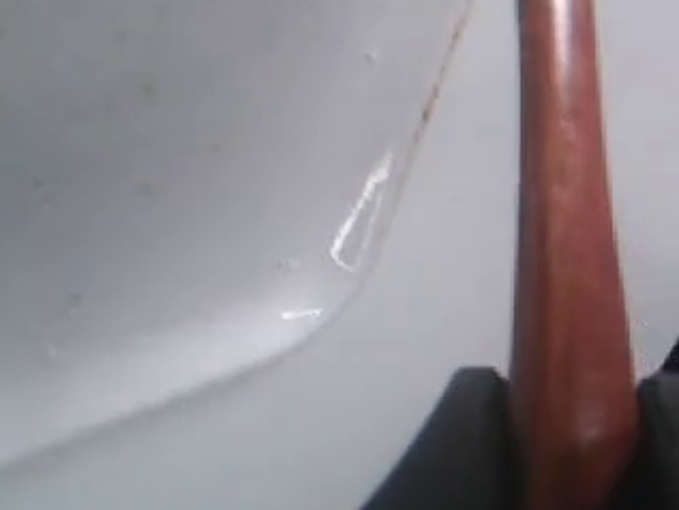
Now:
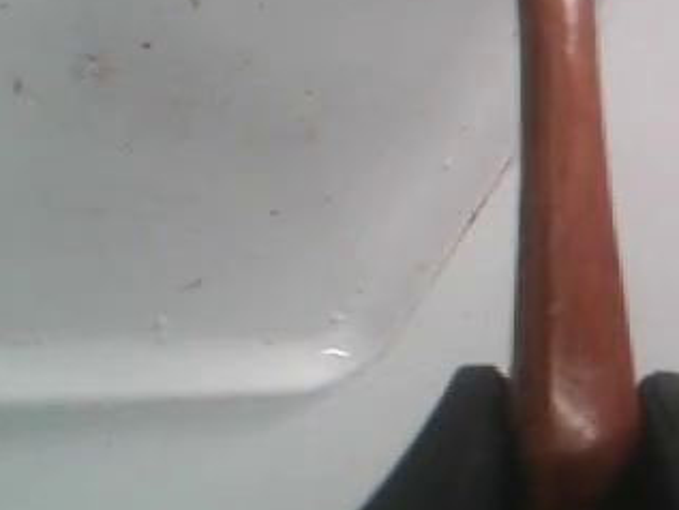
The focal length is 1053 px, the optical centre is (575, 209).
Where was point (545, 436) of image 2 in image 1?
moved
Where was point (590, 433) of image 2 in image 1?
moved
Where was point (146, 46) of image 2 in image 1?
out of view
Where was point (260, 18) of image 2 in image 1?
out of view
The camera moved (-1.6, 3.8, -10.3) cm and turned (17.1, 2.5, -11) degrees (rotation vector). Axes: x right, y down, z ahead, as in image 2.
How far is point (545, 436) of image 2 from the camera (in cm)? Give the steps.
In image 1: it moved, so can't triangulate
Estimated depth ≈ 10.2 cm
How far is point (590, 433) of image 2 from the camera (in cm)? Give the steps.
In image 1: it moved, so can't triangulate
Estimated depth ≈ 10.2 cm
